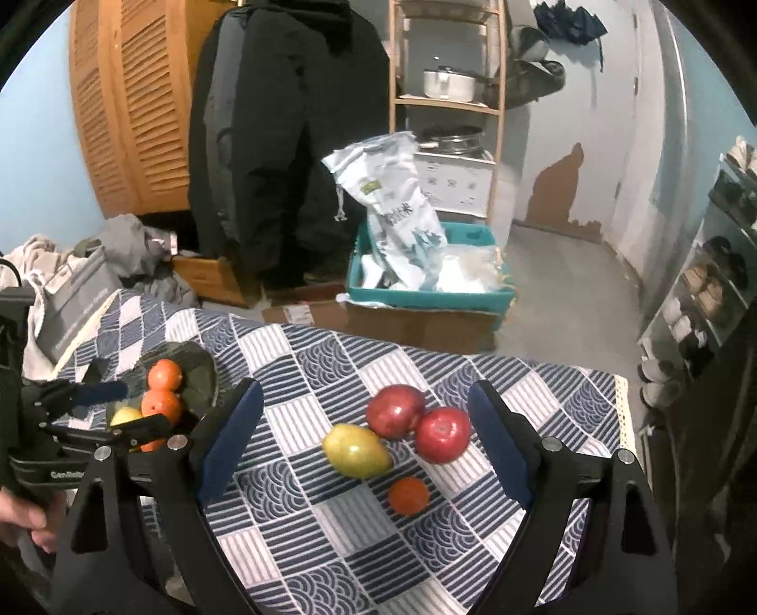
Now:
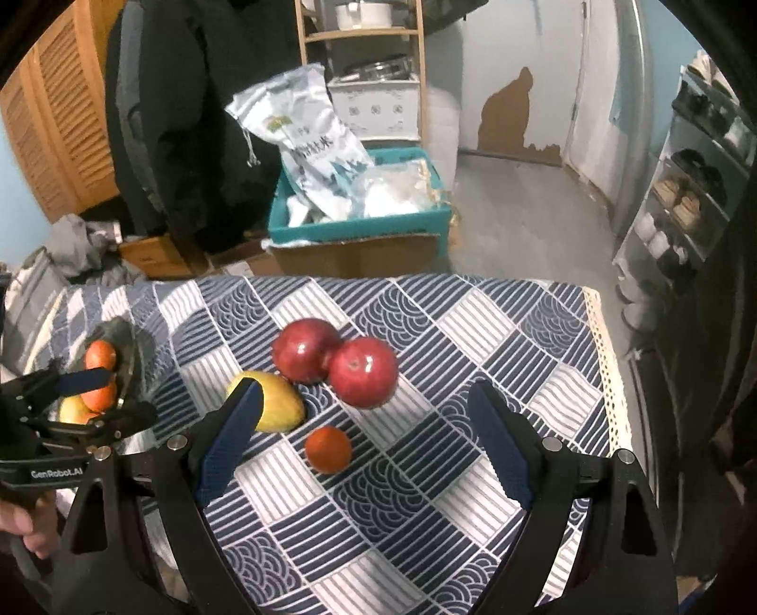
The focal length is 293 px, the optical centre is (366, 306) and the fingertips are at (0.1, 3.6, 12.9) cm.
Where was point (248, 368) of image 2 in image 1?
[333, 418]
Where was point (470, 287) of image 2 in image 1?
[528, 370]
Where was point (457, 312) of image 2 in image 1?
[516, 390]
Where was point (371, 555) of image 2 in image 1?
[431, 582]
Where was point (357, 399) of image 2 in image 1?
[439, 457]
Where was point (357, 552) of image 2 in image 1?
[420, 580]
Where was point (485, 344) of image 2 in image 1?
[535, 418]
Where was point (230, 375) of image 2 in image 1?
[317, 423]
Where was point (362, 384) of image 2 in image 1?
[447, 446]
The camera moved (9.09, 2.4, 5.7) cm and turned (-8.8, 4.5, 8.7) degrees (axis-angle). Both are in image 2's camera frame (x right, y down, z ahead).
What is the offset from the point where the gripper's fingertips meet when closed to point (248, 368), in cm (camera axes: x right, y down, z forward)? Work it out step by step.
In image 1: (333, 418)
Lens distortion: too large to triangulate
Depth by eye ≈ 33.3 cm
Right of the camera ≈ -14.5 cm
Down from the camera ≈ 7.6 cm
Offset = (right, down, depth) - fingertips = (-14.5, 7.6, 33.3) - (0.1, 3.6, 12.9) = (-14.6, 4.0, 20.4) cm
Is that point where the fingertips would close? no
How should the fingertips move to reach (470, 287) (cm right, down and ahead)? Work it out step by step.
In image 1: (528, 370)
Lens distortion: too large to triangulate
Depth by eye ≈ 35.5 cm
Right of the camera ≈ 13.2 cm
Down from the camera ≈ -2.4 cm
Offset = (right, down, depth) - fingertips = (13.2, -2.4, 35.5) - (0.1, 3.6, 12.9) = (13.1, -6.0, 22.6) cm
Is that point where the fingertips would close? no
